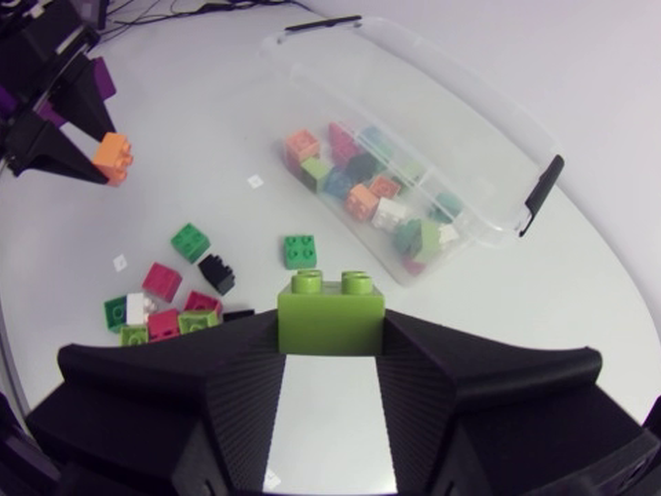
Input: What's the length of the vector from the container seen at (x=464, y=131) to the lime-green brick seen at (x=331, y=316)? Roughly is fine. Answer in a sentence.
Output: I'd say 31 centimetres.
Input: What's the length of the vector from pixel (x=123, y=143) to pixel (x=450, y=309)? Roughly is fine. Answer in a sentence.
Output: I'd say 36 centimetres.
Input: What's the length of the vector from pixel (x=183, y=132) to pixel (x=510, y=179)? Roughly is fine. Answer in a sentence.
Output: I'd say 45 centimetres.
